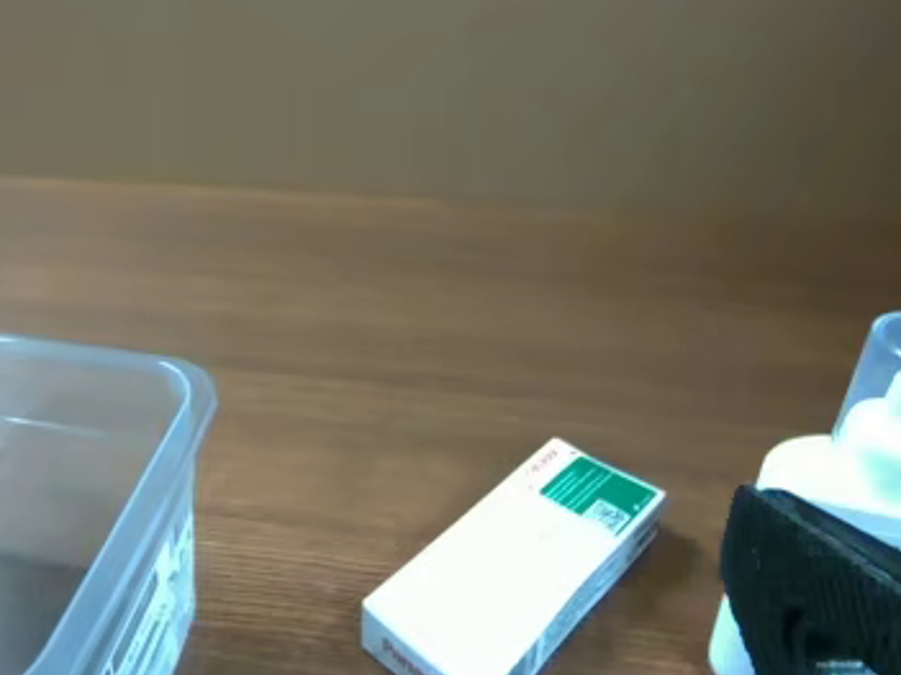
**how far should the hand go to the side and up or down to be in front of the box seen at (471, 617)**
4.0 centimetres right and 16.1 centimetres down

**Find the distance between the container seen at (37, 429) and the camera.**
roughly 30.7 centimetres

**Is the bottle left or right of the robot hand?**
right

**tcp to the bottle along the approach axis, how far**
roughly 10.3 centimetres

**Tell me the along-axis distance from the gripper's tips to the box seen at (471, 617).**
roughly 12.2 centimetres

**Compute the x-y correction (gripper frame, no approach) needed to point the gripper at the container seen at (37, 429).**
11.5 centimetres left and 12.8 centimetres down

